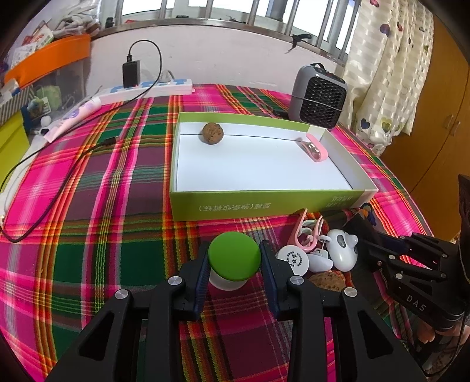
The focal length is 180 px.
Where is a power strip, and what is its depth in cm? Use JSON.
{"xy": [171, 89], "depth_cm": 33.7}
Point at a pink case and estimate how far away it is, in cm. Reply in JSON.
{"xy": [316, 148], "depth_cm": 23.9}
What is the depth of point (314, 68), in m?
0.242
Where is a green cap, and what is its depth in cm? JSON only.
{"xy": [235, 263], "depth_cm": 9.9}
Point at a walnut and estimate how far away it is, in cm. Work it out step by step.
Position in the image: (213, 133)
Edge pixels: (203, 137), (222, 128)
Apparent span = √((222 - 203)² + (137 - 128)²) = 21 px
Physical span ≈ 2.6 cm
Distance from the camera = focal length × physical span / apparent span = 180 × 2.6 / 21 = 22.3 cm
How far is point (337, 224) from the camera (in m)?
0.175
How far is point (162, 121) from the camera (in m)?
0.255
